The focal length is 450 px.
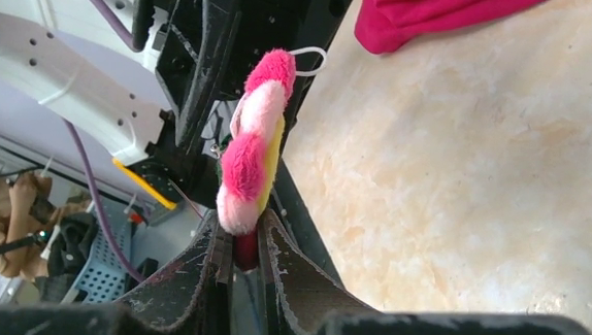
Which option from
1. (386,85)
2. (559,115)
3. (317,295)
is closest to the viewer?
(317,295)

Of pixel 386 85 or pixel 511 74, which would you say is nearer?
pixel 511 74

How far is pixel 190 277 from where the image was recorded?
85 millimetres

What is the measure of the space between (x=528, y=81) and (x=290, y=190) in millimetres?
272

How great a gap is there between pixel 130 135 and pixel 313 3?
33.3 cm

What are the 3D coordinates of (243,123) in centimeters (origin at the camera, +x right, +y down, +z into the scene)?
(-1.5, -1.2, 12.4)

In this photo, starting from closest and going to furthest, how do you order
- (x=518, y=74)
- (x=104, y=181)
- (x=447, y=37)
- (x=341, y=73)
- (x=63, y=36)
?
1. (x=518, y=74)
2. (x=447, y=37)
3. (x=341, y=73)
4. (x=63, y=36)
5. (x=104, y=181)

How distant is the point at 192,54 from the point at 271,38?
0.04 meters

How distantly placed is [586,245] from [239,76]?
0.19 meters

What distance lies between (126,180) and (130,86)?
0.19 metres

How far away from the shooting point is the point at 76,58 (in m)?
0.42

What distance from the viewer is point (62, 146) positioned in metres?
0.80

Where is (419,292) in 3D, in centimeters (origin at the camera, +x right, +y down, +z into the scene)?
(8.0, 8.2, 30.3)

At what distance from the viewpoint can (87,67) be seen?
43.0 cm

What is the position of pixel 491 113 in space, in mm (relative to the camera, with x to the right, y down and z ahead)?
(134, -37, 318)

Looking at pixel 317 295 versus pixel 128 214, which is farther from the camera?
pixel 128 214

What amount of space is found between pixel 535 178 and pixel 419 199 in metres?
0.08

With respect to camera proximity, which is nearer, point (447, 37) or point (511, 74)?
point (511, 74)

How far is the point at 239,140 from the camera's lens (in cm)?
12.1

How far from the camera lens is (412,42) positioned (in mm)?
429

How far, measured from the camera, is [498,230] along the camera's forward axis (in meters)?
0.28

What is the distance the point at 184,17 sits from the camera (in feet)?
0.68

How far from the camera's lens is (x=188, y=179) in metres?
0.52
